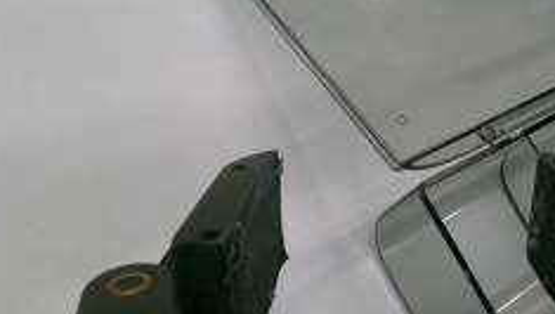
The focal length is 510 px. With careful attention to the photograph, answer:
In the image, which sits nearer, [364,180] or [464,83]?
[364,180]

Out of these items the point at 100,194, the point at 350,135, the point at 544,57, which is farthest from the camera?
the point at 544,57

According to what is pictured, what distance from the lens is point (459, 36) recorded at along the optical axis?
21.2 centimetres

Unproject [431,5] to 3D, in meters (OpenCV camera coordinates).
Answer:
(0.066, -0.065, 0.215)

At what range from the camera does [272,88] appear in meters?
0.185

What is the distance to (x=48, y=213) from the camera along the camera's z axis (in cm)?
15.7

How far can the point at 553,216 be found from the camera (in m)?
0.089

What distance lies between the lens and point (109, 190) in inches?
6.38

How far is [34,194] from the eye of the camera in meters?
0.158

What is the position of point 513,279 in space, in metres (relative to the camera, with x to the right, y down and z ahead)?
(0.086, 0.045, 0.174)

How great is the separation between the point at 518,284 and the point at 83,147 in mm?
153

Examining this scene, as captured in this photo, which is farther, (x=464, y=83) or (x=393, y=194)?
(x=464, y=83)

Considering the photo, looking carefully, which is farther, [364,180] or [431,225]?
[364,180]

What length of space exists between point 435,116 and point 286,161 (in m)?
0.063

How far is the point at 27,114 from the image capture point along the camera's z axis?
166 mm

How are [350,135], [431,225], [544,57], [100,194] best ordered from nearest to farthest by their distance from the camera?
[431,225] → [100,194] → [350,135] → [544,57]

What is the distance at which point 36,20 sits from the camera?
0.585 feet

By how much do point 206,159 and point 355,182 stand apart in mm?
51

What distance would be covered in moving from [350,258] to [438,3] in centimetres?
12.0

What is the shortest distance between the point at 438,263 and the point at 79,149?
4.40 inches

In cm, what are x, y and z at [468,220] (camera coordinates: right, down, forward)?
(7.0, 2.3, 18.0)

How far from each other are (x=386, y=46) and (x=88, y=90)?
109mm

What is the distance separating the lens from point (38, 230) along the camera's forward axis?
155 millimetres
